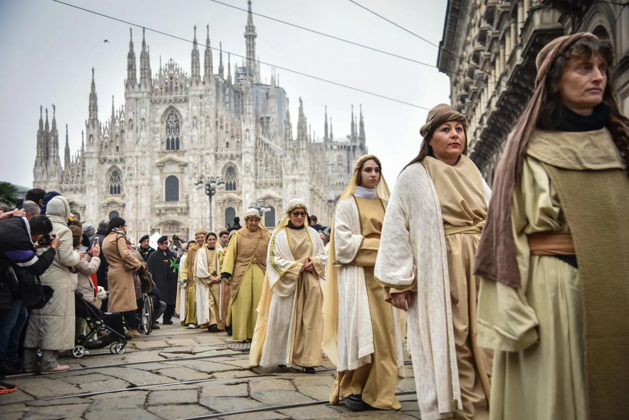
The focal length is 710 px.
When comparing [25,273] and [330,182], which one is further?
[330,182]

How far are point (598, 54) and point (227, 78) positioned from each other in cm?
6325

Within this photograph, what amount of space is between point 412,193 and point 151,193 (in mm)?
47868

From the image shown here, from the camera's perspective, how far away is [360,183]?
568 centimetres

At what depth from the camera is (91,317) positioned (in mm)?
8180

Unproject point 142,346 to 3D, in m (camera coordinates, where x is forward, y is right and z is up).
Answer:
(9.45, -2.29, -1.82)

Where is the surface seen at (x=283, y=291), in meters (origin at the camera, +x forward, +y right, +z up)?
(7.02, -0.31, -0.81)

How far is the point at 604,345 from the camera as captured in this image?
7.82ft

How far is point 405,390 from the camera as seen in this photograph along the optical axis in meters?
5.80

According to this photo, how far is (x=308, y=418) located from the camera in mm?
4766

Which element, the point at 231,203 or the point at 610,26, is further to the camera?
the point at 231,203

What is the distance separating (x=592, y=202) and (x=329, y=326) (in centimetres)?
347

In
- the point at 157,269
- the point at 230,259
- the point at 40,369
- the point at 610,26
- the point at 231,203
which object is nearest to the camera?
the point at 40,369

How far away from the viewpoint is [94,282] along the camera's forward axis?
9727 millimetres

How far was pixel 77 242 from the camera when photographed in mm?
8555

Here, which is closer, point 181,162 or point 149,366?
point 149,366

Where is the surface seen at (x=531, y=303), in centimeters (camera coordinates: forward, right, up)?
(256, 78, -34)

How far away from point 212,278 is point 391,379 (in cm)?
767

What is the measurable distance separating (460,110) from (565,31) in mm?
19613

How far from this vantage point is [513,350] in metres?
2.50

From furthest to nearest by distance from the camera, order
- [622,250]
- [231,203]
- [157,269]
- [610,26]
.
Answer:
[231,203]
[157,269]
[610,26]
[622,250]

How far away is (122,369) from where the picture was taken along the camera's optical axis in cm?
721

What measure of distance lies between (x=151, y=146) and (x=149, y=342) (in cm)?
4238
